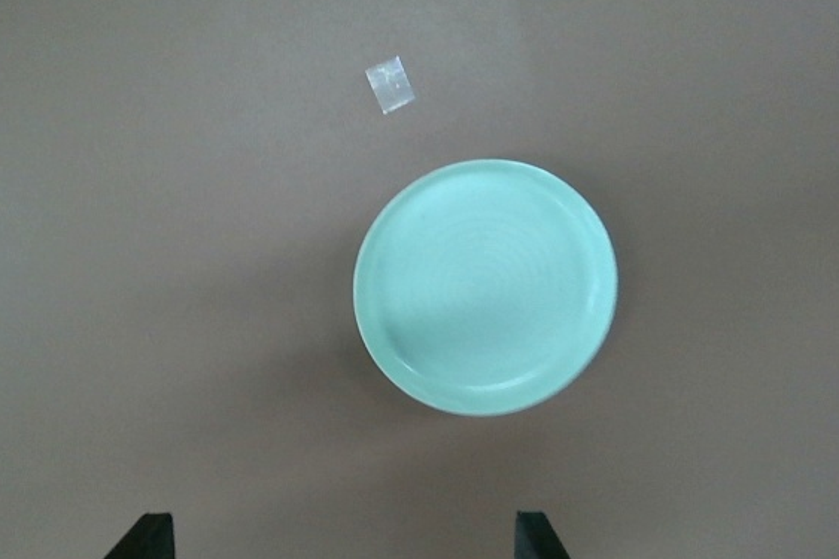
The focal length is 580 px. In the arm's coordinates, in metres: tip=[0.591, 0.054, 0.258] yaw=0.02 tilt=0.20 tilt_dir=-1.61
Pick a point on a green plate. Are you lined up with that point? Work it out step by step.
Green plate: pixel (488, 278)
Where the gripper would land: (371, 288)
Offset right in the image ~ 0.084 m
Offset up in the image ~ 0.005 m
Image right, in the arm's axes = (cos(yaw), sin(yaw)) = (cos(0.02), sin(0.02)) = (1.000, 0.020)
Image up, in the arm's axes = (-sin(yaw), cos(yaw)) = (-0.020, 1.000)
Move = offset right * image right + offset up * image up = 0.084 * (1.000, 0.020) + 0.005 * (-0.020, 1.000) = (0.084, 0.007) m
New position = tip + move = (0.591, 0.054) + (0.084, 0.007) = (0.675, 0.061) m
Length of the move = sqrt(0.084**2 + 0.007**2) = 0.084 m
Lined up (within 0.02 m)? 0.084 >= 0.02, so no
